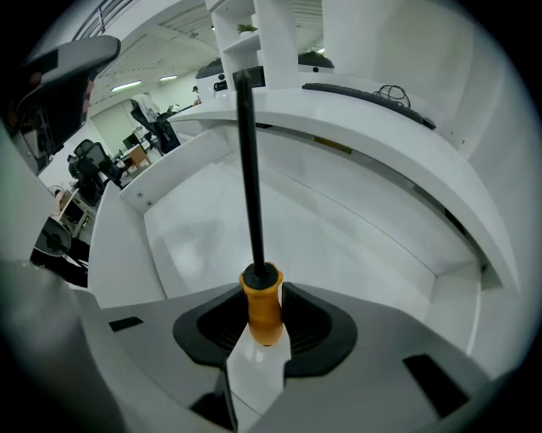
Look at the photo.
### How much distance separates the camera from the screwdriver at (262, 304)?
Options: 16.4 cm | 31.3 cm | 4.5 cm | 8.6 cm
8.6 cm

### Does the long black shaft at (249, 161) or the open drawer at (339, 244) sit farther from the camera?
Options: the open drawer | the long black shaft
the open drawer

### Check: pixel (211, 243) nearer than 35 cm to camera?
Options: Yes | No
Yes

